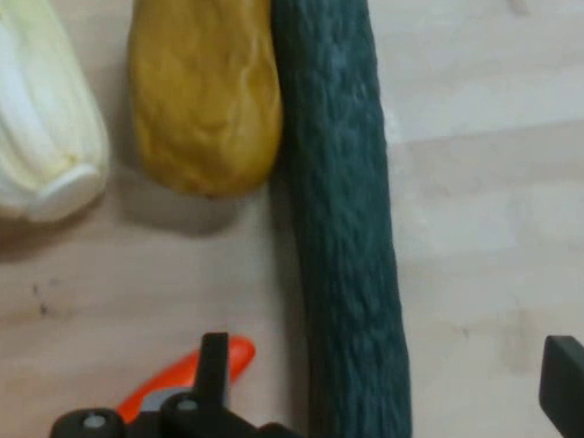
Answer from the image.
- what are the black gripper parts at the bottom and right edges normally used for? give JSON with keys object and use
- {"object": "gripper", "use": "grasping and picking up objects"}
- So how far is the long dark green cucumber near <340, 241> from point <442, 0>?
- 12.8 cm
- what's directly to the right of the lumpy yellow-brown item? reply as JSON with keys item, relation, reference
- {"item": "long dark green cucumber", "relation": "right next to, on the right", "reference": "lumpy yellow-brown item"}
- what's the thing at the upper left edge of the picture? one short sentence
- It's a pale whitish-green leafy vegetable that looks like a napa cabbage.
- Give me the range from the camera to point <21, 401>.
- 25.4 cm
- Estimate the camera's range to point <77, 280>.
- 26.5 cm
